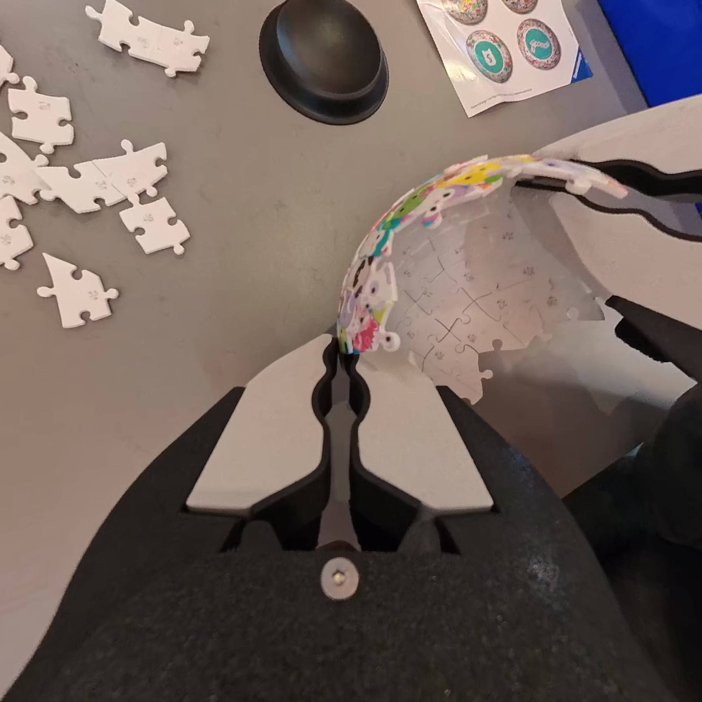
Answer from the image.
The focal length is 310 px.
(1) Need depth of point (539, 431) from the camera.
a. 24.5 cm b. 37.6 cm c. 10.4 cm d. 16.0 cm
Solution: a
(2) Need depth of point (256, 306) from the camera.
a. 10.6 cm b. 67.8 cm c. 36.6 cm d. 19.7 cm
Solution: d
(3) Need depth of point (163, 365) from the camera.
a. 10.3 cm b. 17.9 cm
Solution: b
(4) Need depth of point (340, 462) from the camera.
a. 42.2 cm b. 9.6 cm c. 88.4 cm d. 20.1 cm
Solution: d
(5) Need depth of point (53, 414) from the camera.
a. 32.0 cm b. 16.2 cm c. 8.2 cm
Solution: b
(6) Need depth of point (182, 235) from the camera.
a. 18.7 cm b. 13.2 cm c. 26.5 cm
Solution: a
